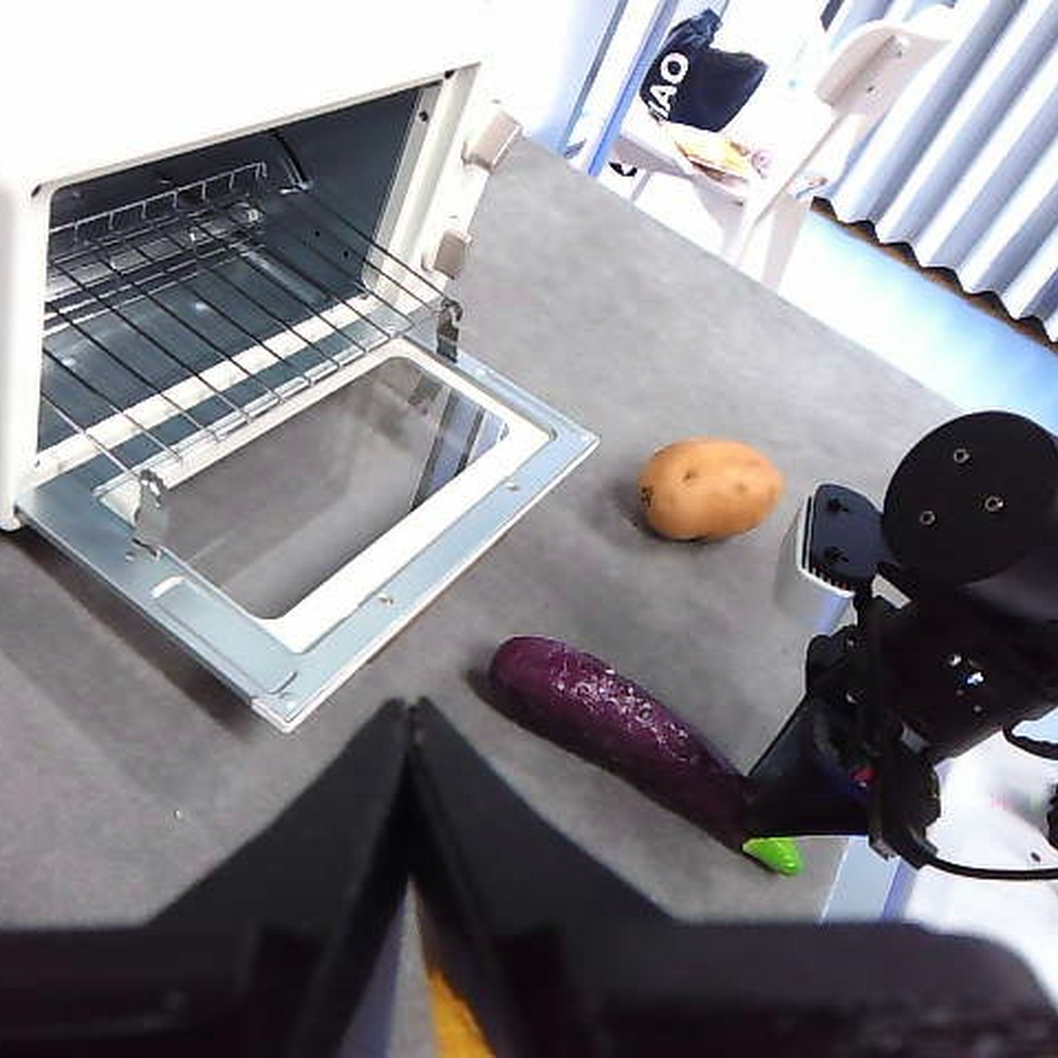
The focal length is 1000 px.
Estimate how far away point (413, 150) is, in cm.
56.5
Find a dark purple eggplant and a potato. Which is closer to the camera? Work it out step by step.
Dark purple eggplant: pixel (554, 688), depth ≈ 47.8 cm
Potato: pixel (706, 486), depth ≈ 59.5 cm
Comparison: 47.8 < 59.5
Answer: dark purple eggplant
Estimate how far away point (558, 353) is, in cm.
73.5
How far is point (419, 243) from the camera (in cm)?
61.1
